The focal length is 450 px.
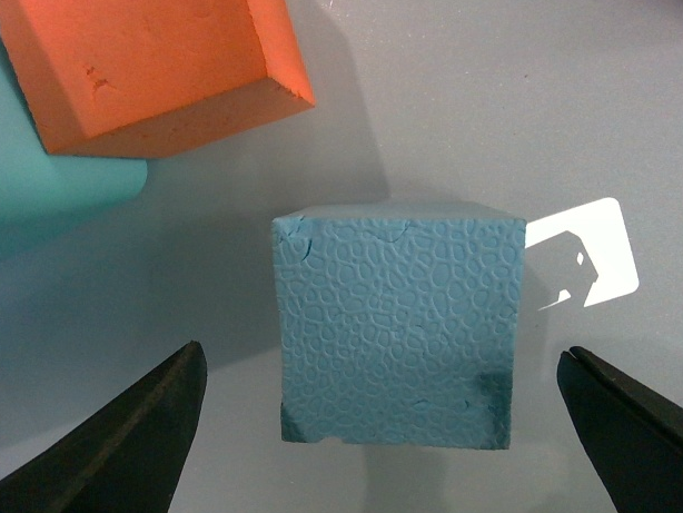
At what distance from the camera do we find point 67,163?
0.386 feet

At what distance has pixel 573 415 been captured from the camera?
0.096 m

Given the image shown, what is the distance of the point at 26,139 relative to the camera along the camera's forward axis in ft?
0.343

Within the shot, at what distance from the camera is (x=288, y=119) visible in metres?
0.165

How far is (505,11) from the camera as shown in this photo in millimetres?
152

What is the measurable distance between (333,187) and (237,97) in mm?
60

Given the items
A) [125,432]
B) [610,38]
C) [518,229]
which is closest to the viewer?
[125,432]

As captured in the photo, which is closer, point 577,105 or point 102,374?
point 577,105

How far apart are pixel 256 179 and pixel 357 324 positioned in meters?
0.086

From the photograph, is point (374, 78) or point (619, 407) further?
point (374, 78)

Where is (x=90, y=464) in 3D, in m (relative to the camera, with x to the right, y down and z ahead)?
(-0.036, 0.030, 0.063)

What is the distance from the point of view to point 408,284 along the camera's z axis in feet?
0.340

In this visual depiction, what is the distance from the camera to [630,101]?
0.499 feet

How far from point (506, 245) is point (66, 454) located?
0.091m

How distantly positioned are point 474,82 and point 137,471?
5.96 inches

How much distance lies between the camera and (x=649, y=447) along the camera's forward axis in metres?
0.076

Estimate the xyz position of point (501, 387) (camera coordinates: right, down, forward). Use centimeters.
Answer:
(3.8, 3.1, 10.4)

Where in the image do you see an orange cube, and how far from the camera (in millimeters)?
(149, 61), 106 millimeters
